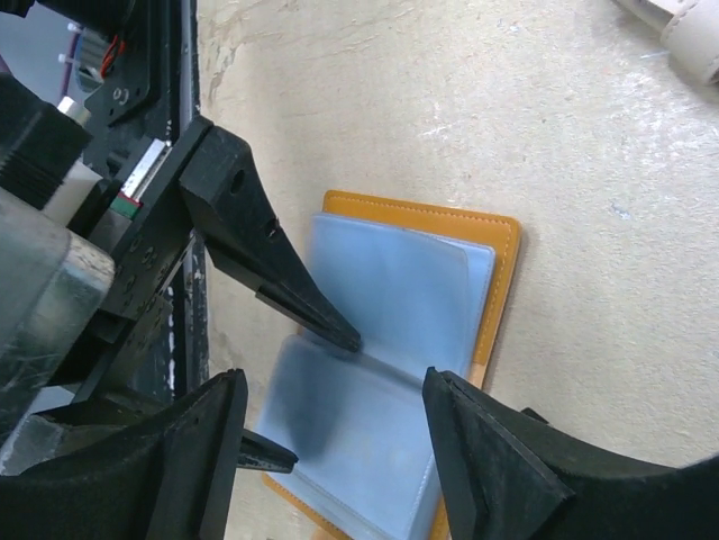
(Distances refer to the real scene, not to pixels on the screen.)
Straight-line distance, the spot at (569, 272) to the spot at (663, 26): 3.4 inches.
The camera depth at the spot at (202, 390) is 4.7 inches.
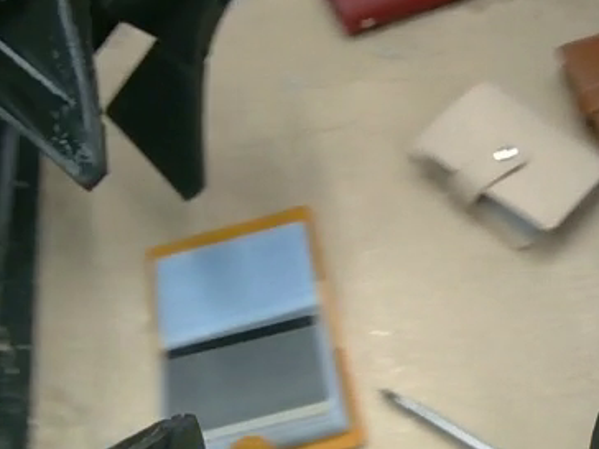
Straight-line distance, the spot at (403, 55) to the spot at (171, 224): 8.0 inches.
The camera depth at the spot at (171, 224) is 18.8 inches.
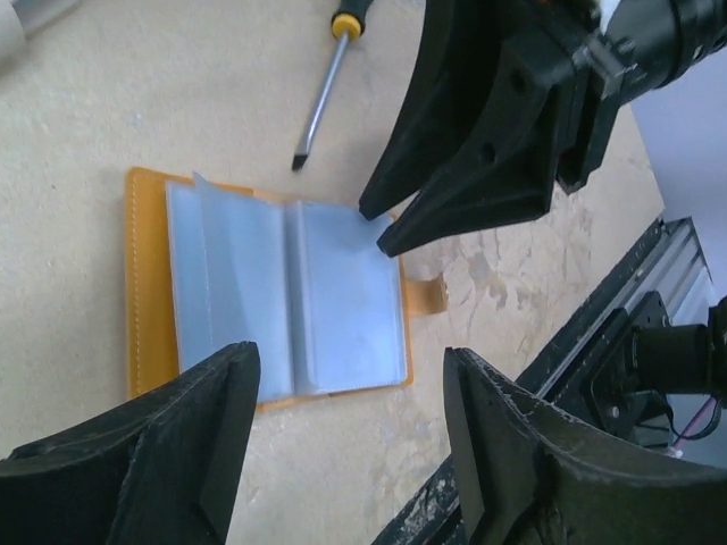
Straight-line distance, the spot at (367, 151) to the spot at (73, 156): 6.3 inches.
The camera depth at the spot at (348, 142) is 11.6 inches.
